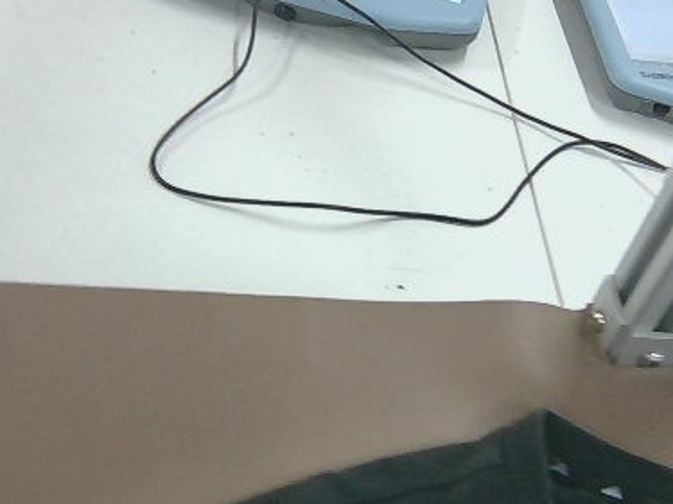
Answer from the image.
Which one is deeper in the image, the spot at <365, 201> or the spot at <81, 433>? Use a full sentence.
Of the spot at <81, 433> and the spot at <365, 201>, the camera is farther from the spot at <365, 201>.
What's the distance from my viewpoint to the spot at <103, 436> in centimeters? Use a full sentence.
From the viewpoint of this photo, the spot at <103, 436> is 30.8 cm away.
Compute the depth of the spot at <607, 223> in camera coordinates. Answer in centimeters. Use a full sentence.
The camera sees the spot at <607, 223> at a depth of 56.3 cm.
